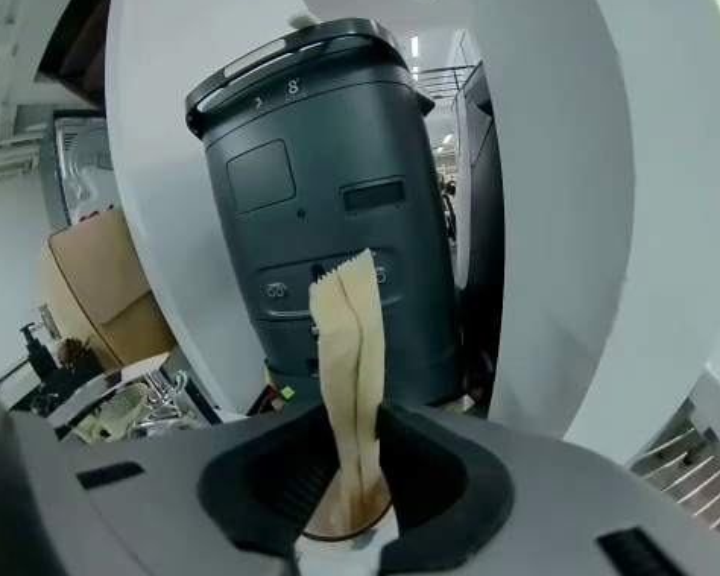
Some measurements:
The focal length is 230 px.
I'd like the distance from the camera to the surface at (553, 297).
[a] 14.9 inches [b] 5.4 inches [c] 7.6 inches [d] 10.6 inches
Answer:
c
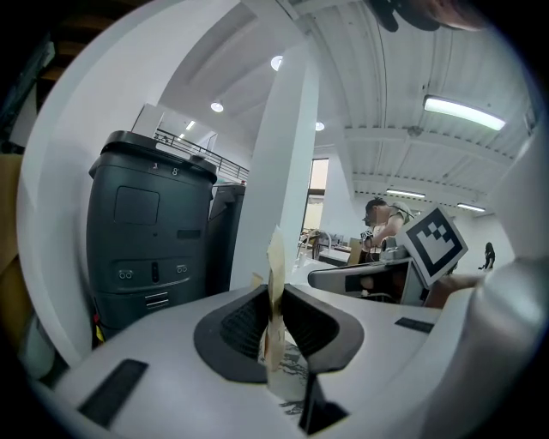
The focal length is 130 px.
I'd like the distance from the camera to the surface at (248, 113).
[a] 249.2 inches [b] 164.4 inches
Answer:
b
